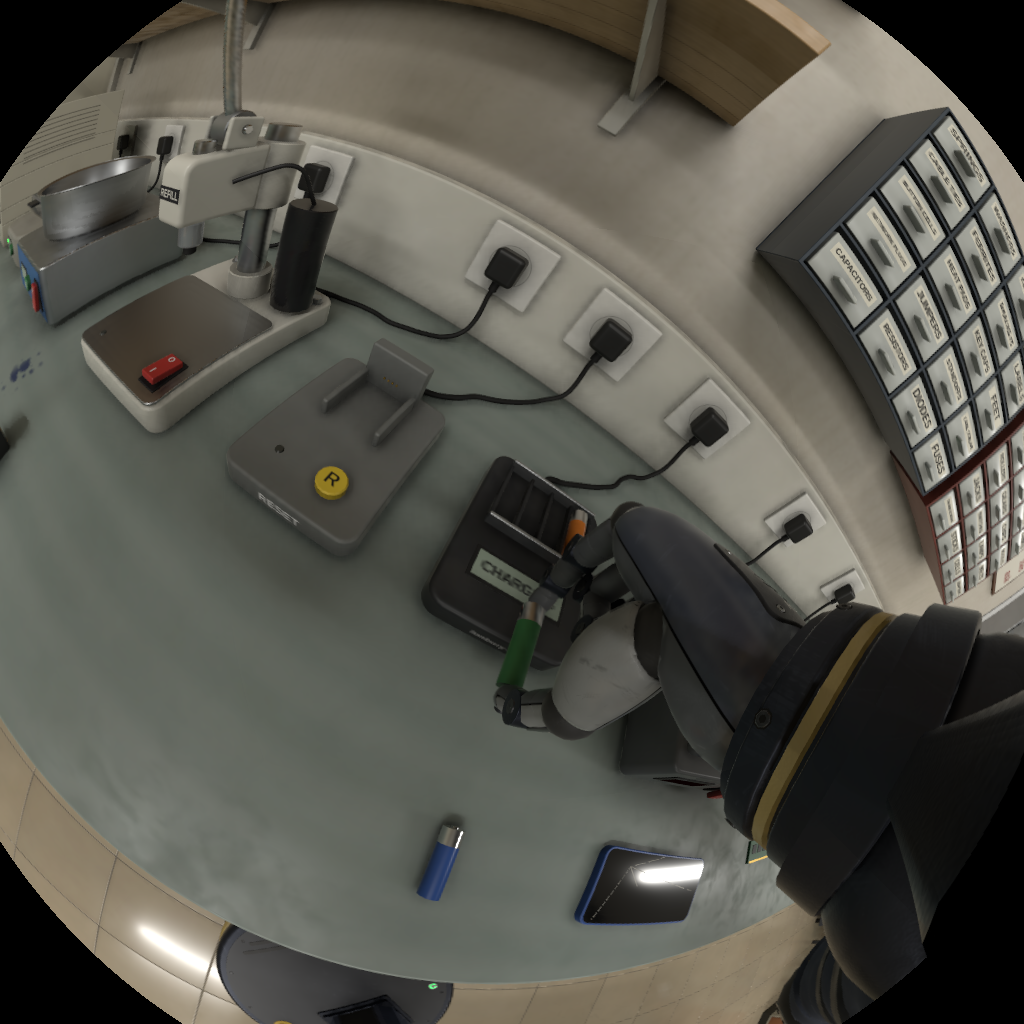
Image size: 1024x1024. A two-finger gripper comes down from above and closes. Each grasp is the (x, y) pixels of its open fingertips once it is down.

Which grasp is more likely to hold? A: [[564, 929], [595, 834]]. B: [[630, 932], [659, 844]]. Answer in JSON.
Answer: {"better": "B", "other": "slips"}

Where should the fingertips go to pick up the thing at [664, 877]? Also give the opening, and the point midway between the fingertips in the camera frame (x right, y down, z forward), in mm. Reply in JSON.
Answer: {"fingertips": [[628, 933], [661, 842]], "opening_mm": 90, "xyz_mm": [109, 306, 169]}

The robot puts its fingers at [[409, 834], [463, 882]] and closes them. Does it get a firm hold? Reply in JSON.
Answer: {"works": true}

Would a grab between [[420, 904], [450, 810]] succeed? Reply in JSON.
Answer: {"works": true}

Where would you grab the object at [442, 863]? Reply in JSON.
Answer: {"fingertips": [[410, 851], [463, 865]]}

